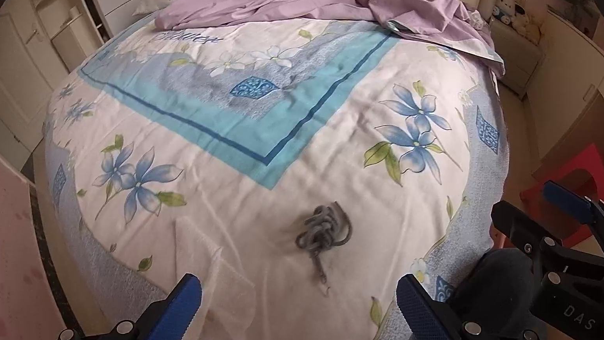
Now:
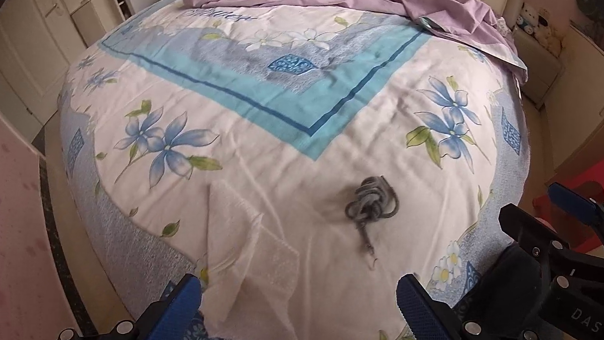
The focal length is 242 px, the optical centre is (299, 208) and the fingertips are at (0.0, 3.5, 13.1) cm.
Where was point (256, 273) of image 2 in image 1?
[218, 305]
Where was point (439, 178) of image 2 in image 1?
[399, 196]
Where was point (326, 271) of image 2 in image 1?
[282, 299]
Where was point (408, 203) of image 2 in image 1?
[363, 227]
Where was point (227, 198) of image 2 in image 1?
[190, 234]
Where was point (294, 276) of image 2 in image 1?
[252, 307]
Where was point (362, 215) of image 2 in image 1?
[313, 244]
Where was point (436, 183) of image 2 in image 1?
[395, 202]
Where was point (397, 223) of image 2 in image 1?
[351, 249]
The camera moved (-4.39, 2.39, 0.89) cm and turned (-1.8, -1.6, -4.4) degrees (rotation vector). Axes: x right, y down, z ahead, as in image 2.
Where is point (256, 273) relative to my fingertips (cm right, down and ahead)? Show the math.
In image 1: (218, 305)
Lens distortion: too large to triangulate
Depth ~ 22.5 cm
Right of the camera ~ -4.2 cm
Down from the camera ~ 6.3 cm
From the fingertips = (right, down, depth) - fingertips = (-4.2, 6.3, 22.5) - (0.0, 3.5, 13.1) = (-4.2, 2.8, 9.4) cm
Between the fingers? no
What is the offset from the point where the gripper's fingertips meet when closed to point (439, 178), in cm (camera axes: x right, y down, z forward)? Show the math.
In image 1: (399, 196)
Lens distortion: too large to triangulate
Depth ~ 26.0 cm
Right of the camera ~ 17.3 cm
Down from the camera ~ -3.6 cm
From the fingertips = (right, down, depth) - fingertips = (17.3, -3.6, 26.0) - (0.0, 3.5, 13.1) = (17.3, -7.1, 12.9) cm
Between the fingers? no
